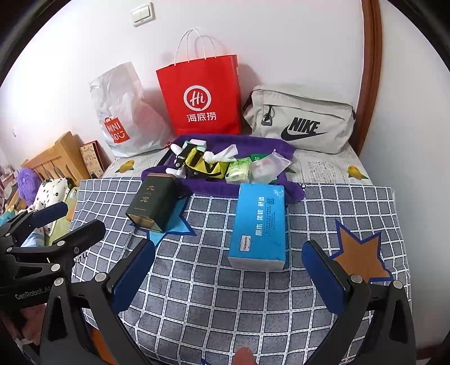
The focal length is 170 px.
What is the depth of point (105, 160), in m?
0.831
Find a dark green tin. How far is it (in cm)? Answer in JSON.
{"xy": [153, 201], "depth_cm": 33.0}
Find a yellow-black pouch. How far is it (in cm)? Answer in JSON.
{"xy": [205, 166], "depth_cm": 42.8}
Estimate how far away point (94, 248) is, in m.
0.319
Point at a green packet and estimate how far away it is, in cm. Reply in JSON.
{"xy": [239, 171], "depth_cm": 39.6}
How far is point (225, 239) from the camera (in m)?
0.328
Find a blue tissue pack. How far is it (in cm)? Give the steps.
Location: (259, 225)
Opposite edges: (233, 225), (285, 229)
Apparent size = √((285 - 233)² + (229 - 225)²) = 52 px
Physical size ≈ 8.7 cm
Distance = focal length · physical size / apparent size = 170 · 8.7 / 52 = 28.4 cm
